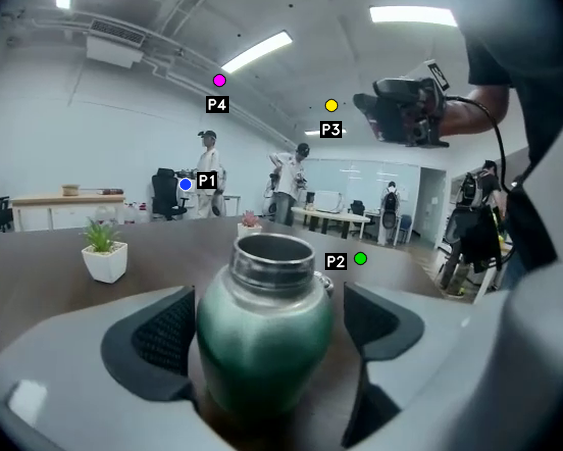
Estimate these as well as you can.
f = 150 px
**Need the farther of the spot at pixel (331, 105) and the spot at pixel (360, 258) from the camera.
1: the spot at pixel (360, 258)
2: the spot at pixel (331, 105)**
2

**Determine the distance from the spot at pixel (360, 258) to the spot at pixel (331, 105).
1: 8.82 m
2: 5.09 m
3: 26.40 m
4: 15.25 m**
2

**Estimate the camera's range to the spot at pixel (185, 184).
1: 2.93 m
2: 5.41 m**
1

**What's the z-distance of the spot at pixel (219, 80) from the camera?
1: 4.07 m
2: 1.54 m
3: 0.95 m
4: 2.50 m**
4

